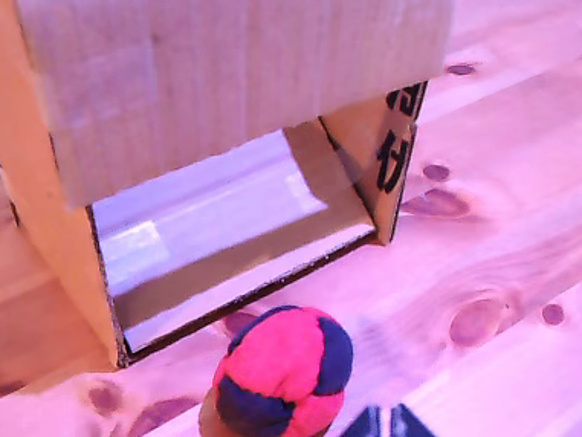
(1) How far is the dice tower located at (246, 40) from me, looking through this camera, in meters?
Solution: 0.22 meters
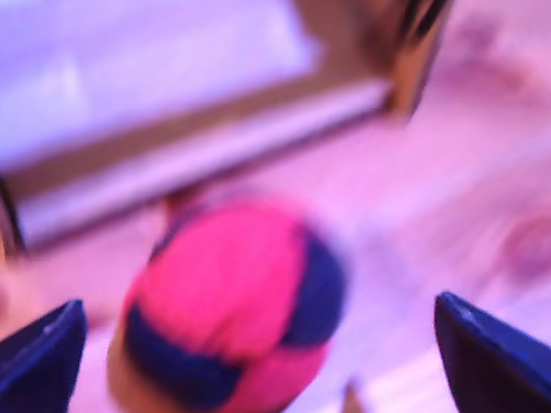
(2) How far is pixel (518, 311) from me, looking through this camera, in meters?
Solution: 0.17 meters
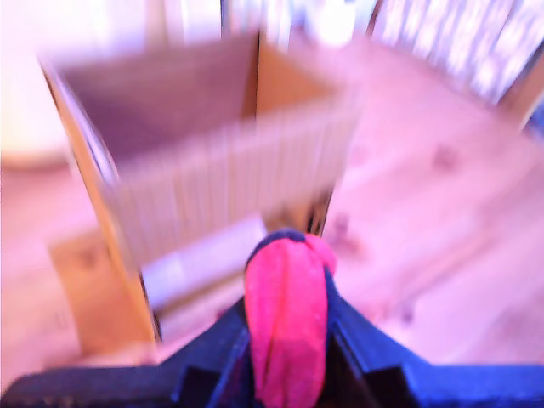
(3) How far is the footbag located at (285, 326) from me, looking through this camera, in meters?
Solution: 0.08 meters
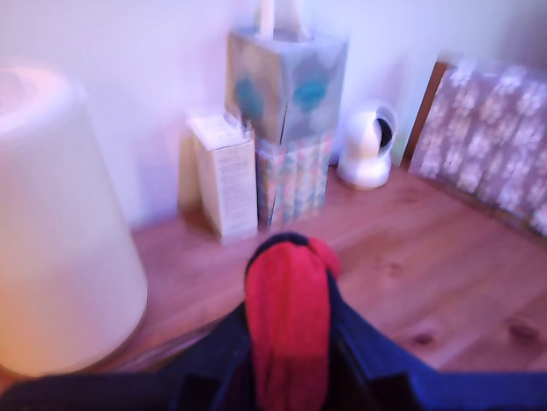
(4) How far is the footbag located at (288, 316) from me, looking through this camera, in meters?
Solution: 0.08 meters
